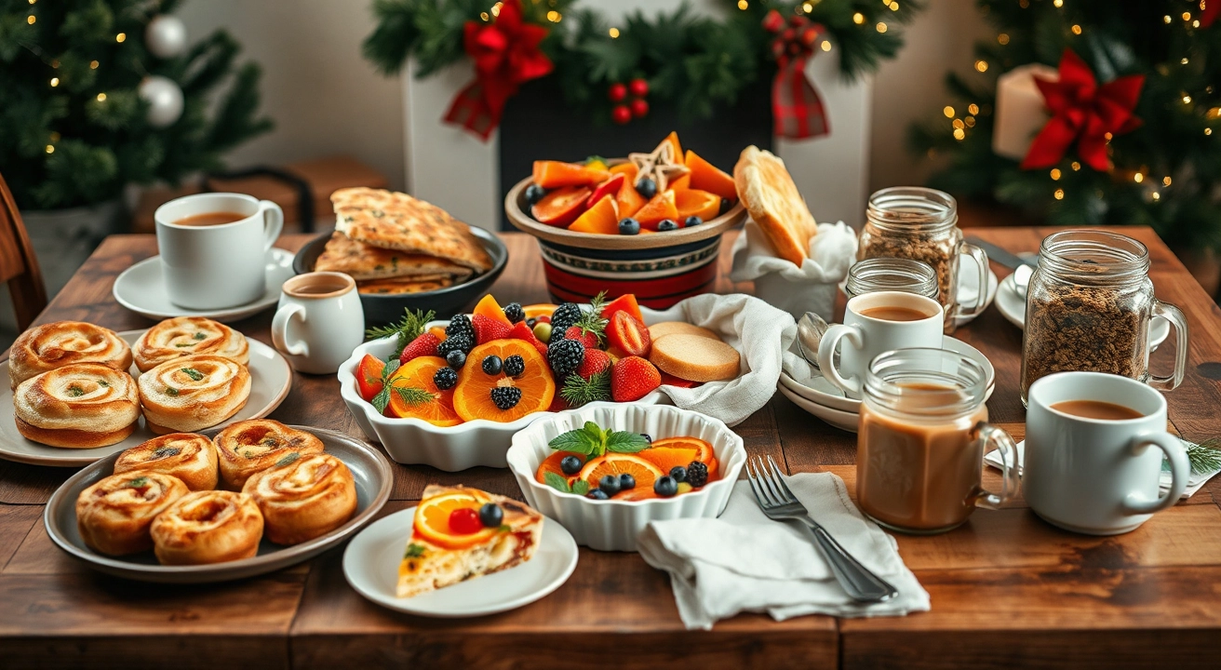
> What's the camera's distance to the glass mug of coffee at (927,442)? Reply in plain English.
The glass mug of coffee at (927,442) sits 42.7 in from the camera.
> Camera-to-glass jar of granola at (1094,310) range? Reply in plain English.
From where the picture was taken, the glass jar of granola at (1094,310) is about 48.5 in away.
> Please verify whether the lens is less than 90 in from the decorative ceramic bowl at (625,513). Answer yes or no.
Yes.
> quick q: the white plate at (458,596) under 70 in from the cam? Answer yes or no.
Yes.
> Distance from the glass mug of coffee at (927,442) to the glass jar of granola at (1094,310)? Reply in plain English.
Going straight from the glass jar of granola at (1094,310) to the glass mug of coffee at (927,442) covers 9.1 in.
